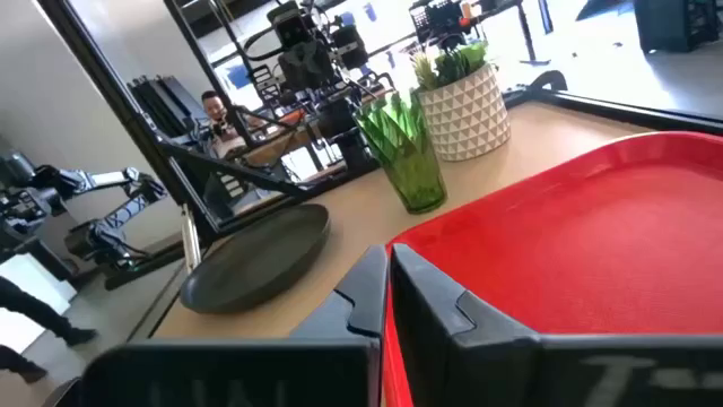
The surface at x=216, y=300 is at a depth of 52.3 centimeters.
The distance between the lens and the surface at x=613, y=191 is 36.4 centimeters.
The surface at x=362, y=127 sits 47.9 centimeters from the camera.
